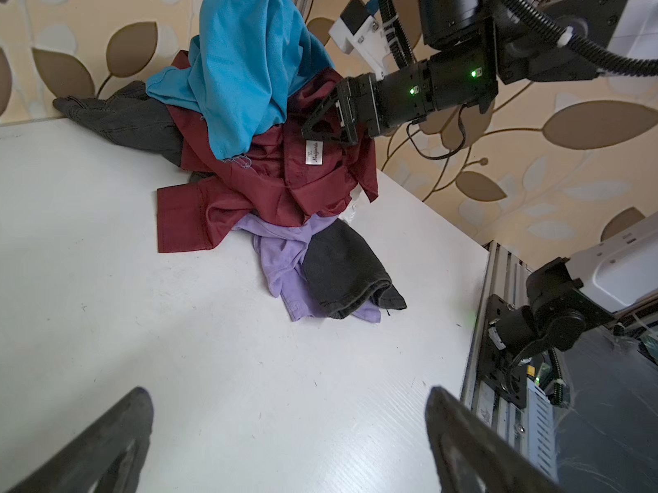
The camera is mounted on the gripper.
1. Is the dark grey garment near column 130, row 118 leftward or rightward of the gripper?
left
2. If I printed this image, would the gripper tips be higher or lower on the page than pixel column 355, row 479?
Higher.
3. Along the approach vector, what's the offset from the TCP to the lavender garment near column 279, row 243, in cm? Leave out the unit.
28.7
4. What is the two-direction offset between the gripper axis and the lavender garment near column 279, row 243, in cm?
1.2 left; 8.5 down
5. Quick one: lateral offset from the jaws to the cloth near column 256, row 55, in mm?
34 left
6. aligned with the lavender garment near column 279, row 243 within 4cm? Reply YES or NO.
NO.
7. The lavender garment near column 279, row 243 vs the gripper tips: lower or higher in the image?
Higher.
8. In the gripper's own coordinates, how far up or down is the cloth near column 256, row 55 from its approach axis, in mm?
128 up
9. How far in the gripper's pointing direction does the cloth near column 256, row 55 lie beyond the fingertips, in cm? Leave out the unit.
31.7
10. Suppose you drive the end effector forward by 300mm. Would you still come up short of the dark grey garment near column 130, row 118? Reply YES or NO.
YES.
